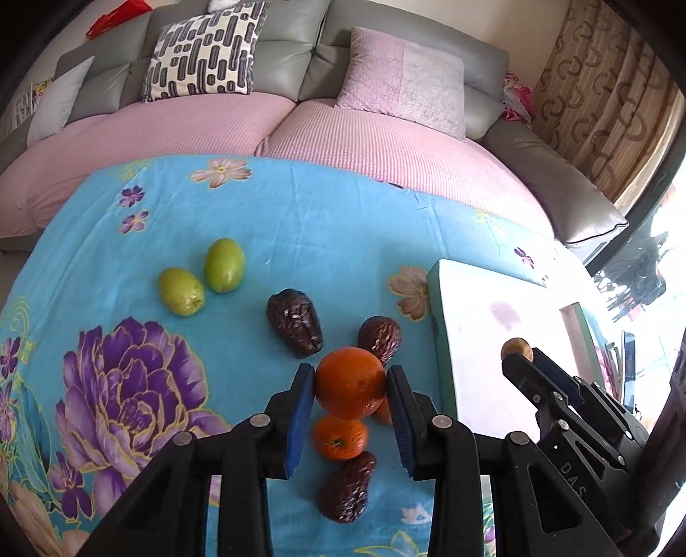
How far is pixel 336,148 from where the picture was taken? No need to be exact. Reply in plain English.
It's 17 inches away.

How do pixel 379,392 and the blue floral tablecloth at 299,223 compare, which is closer to the camera? Reply in plain English.
The closer one is pixel 379,392.

How far apart, point to point, are pixel 471,426 and the blue floral tablecloth at 299,223? No need to be exact. Reply in plain English.
They're about 11 inches apart.

Estimate how far from the lens pixel 453,197 is. No need to be exact. Reply in plain English.
Its depth is about 18 inches.

Let me check the distance from pixel 453,197 to pixel 282,522. No need to be exact. Reply in plain English.
roughly 21 inches

Camera distance of pixel 471,426? No need to be exact. Reply in plain English.
Estimated at 8 inches.

Let me know the depth of pixel 434,216. No need to be exact. Reply in plain English.
It's about 14 inches away.

is pixel 383,456 closer than 10 inches to the camera
Reply YES or NO.
YES

